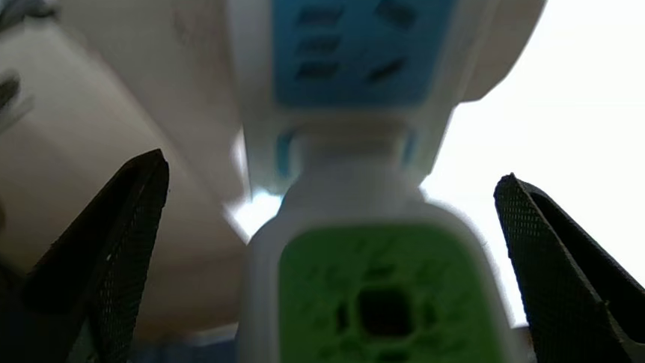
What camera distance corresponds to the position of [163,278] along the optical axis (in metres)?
1.640

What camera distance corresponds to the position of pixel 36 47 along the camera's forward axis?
960 millimetres

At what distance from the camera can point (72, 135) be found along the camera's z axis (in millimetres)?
1145

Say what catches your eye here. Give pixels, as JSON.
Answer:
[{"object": "strip", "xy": [367, 26]}]

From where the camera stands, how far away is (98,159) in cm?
121.1

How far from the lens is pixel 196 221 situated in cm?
143.6

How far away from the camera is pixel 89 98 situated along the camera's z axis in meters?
1.064

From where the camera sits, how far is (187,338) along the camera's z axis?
4.884ft
